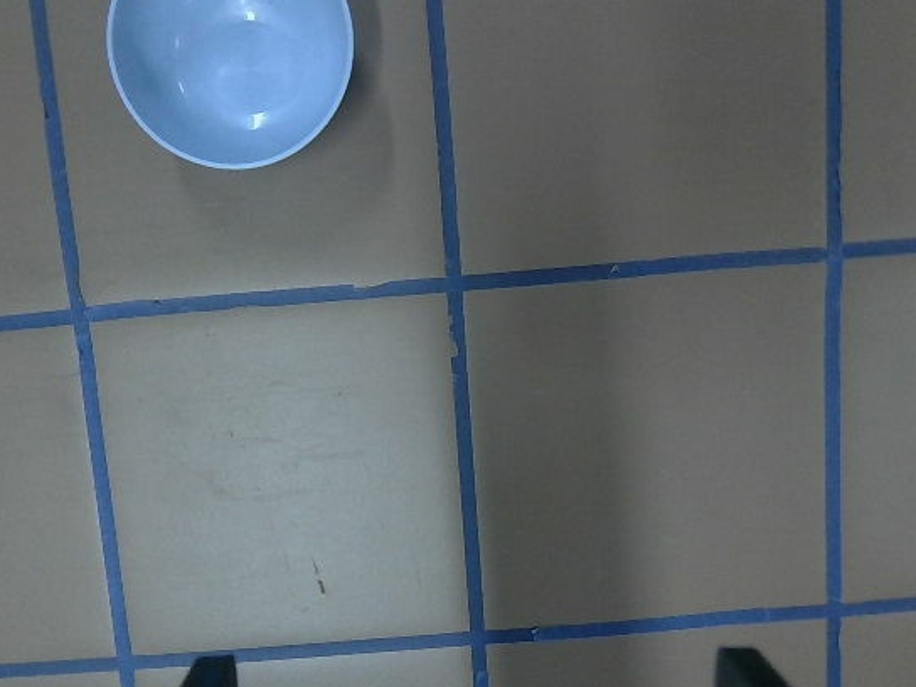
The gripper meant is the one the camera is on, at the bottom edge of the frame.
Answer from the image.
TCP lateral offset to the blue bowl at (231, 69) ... 123 mm left.
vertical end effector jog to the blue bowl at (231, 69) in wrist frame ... 214 mm up.
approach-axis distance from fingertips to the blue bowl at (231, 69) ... 338 mm.
